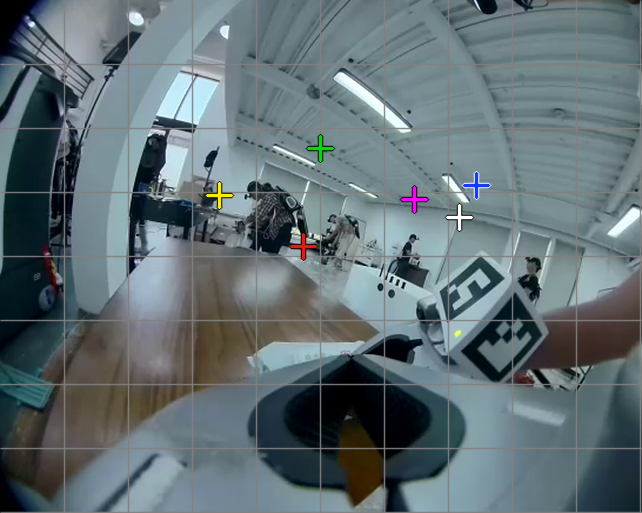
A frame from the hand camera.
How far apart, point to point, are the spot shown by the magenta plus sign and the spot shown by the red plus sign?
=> 3.67m
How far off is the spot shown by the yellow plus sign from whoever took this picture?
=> 2.51m
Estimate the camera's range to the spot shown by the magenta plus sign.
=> 4.66m
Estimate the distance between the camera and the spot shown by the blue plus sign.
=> 2.70m
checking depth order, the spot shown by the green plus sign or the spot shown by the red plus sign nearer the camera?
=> the spot shown by the green plus sign
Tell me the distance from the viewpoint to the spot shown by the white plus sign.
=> 3.84m
